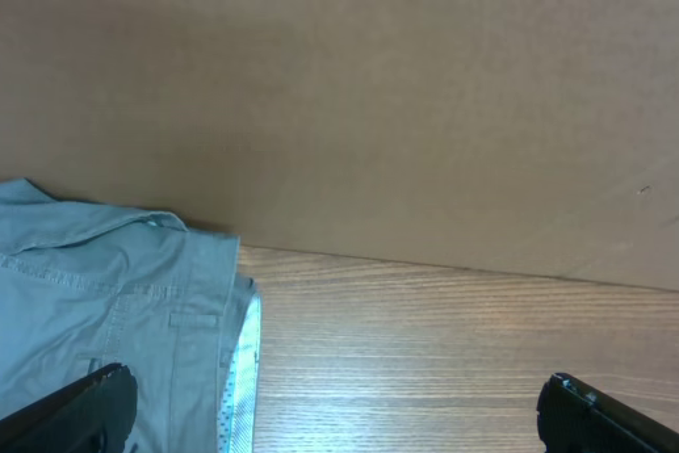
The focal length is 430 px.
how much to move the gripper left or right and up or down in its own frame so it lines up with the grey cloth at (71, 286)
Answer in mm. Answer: 228 millimeters left, 123 millimeters down
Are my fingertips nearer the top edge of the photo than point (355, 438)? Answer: yes
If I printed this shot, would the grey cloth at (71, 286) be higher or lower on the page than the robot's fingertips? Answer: higher
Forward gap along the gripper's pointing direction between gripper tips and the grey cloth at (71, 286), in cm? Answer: 23.2 centimeters
